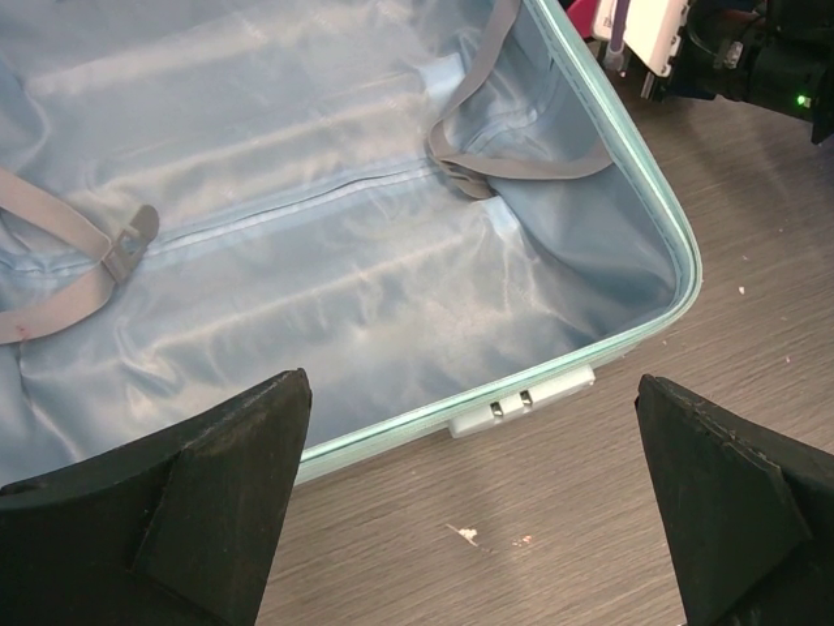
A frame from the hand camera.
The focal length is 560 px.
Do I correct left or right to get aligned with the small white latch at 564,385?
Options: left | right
right
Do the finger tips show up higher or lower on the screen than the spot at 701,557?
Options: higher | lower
higher
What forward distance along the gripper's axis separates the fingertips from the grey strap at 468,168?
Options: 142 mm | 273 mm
273 mm
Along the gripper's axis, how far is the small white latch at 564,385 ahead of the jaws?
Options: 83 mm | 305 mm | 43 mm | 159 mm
83 mm
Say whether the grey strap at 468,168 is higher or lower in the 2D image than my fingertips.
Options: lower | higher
higher
